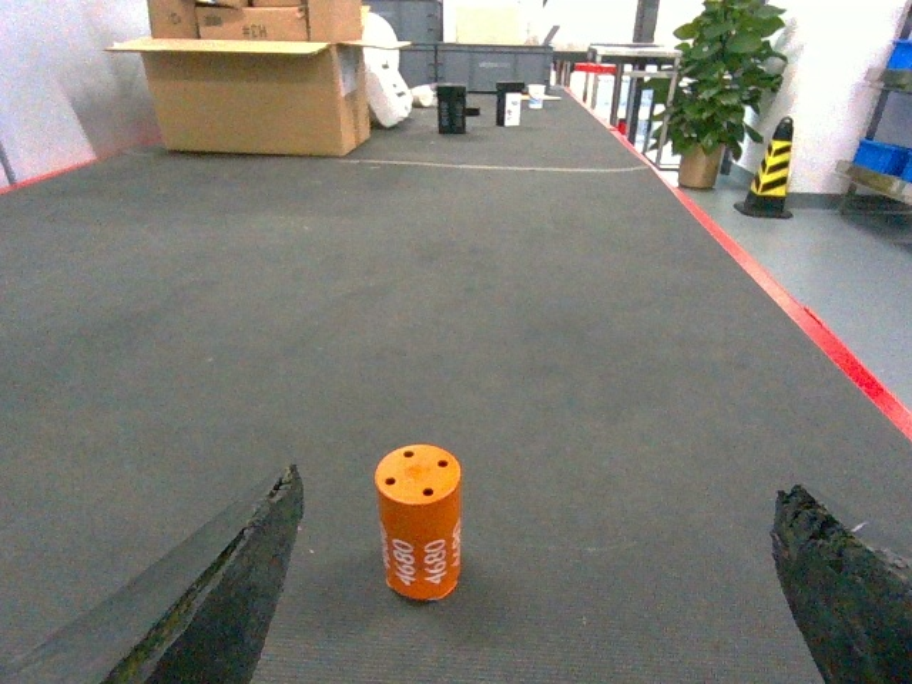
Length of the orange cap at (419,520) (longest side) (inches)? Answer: Approx. 3.5 in
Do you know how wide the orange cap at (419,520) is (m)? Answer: Approx. 0.043 m
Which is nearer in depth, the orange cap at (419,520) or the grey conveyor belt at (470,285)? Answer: The orange cap
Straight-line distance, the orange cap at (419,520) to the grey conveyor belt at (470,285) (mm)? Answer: Approx. 479 mm
